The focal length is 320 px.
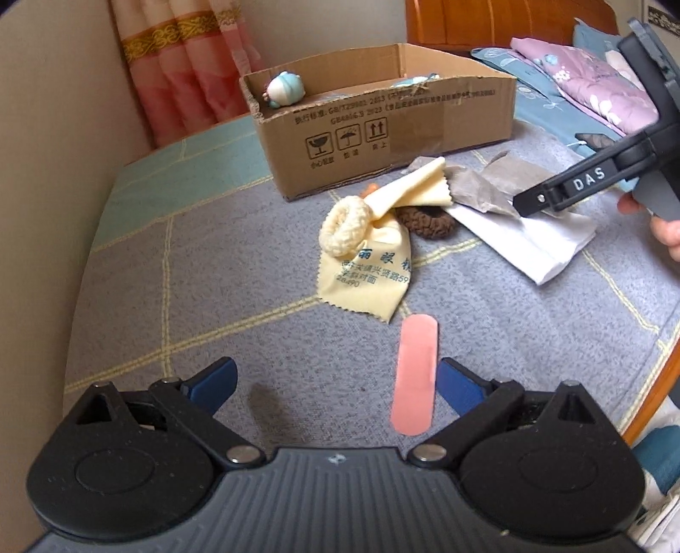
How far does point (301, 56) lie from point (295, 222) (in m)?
1.074

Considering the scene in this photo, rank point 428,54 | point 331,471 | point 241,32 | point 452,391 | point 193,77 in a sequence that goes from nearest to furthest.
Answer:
1. point 331,471
2. point 452,391
3. point 428,54
4. point 193,77
5. point 241,32

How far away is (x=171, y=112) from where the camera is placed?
600mm

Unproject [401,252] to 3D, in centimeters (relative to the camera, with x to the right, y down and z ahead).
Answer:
(3.8, -1.9, 18.0)

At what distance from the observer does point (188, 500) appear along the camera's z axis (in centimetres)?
4.3

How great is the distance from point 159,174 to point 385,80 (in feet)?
1.192

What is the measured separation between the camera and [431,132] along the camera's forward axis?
0.816 feet

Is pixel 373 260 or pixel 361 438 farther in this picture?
pixel 373 260

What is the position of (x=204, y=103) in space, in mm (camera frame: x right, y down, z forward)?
(-319, -440, 625)

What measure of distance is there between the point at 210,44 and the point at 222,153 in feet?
1.559

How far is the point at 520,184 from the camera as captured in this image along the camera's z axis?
0.685 ft

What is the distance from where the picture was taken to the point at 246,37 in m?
0.663

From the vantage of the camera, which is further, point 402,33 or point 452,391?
point 402,33

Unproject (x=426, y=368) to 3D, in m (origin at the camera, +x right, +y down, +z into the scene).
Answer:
(0.047, 0.043, 0.155)

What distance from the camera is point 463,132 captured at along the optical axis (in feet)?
0.846

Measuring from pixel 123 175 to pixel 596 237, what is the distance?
0.572 meters

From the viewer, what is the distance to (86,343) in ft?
0.629

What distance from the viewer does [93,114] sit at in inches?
13.14

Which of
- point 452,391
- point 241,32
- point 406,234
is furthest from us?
point 241,32

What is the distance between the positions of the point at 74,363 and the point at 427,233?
0.285 meters

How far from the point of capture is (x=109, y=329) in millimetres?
198

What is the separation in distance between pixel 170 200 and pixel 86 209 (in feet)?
0.445

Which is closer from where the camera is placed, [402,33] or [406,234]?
[406,234]
